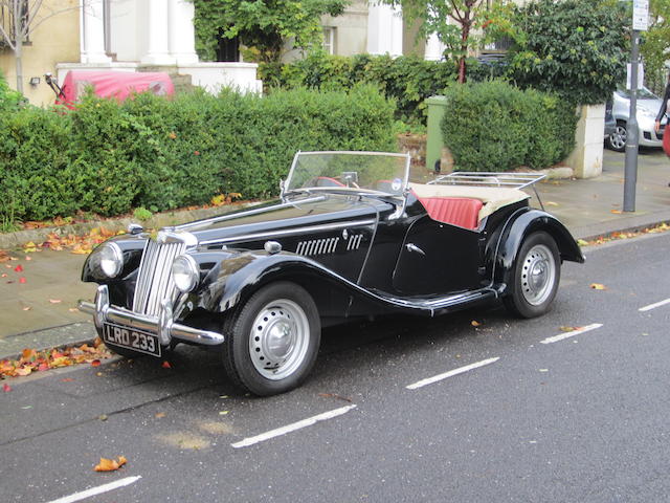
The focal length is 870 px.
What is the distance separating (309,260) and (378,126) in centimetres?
764

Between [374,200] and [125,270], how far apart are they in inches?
75.4

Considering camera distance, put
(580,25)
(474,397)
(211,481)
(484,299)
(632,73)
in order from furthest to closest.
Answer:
(580,25)
(632,73)
(484,299)
(474,397)
(211,481)

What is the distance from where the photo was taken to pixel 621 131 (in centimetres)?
2023

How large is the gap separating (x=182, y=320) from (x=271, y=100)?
6872 millimetres

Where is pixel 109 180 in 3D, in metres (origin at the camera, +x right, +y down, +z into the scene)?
(-2.60, -0.81, 10.06)

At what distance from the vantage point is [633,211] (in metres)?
13.0

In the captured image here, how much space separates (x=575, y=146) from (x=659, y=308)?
916 centimetres

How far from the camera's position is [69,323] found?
6.95 m

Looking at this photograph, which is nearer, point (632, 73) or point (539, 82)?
point (632, 73)

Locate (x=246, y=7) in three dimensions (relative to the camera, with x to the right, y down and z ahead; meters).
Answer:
(-2.13, -5.87, 21.05)

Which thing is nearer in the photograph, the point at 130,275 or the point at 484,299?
the point at 130,275

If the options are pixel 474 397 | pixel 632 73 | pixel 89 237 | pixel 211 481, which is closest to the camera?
pixel 211 481

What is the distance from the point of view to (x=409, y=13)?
1642 centimetres

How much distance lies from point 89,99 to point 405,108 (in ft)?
30.5

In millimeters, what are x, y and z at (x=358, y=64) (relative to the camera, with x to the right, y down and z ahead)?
(523, -4153, 19391)

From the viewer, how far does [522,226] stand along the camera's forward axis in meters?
7.23

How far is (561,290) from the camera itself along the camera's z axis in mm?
8477

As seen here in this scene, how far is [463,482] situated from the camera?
4.32 metres

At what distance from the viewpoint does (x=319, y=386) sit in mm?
5746

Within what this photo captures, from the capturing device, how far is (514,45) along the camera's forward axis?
53.4 ft

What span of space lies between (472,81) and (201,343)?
12.1 metres

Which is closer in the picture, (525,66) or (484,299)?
(484,299)
